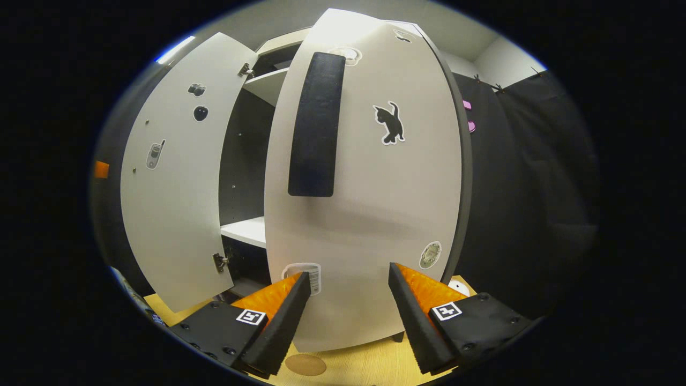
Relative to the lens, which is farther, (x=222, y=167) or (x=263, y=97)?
(x=263, y=97)

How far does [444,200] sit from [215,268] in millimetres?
494

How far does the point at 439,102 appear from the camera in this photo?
7.76 inches

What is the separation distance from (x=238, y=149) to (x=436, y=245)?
50.3 cm

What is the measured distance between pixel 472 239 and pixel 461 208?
0.69 meters

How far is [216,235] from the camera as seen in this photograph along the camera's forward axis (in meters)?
0.32

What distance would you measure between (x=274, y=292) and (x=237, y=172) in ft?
1.32

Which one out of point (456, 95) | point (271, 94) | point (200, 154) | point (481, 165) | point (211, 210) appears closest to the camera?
point (456, 95)

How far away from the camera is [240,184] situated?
412mm

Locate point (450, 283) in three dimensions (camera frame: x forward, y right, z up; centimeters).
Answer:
(42.3, 36.0, -33.0)

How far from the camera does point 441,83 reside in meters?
0.20

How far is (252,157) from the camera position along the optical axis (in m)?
0.45

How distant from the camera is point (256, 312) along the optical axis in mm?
66

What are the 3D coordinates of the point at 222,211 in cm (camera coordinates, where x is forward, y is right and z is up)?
(34.6, -29.8, -4.0)

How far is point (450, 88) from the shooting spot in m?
0.20

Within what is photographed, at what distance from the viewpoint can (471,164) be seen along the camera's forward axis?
0.689 feet

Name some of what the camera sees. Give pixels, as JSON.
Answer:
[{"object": "long dark handle strip", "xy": [316, 126]}]

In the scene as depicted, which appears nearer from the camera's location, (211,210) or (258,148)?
(211,210)
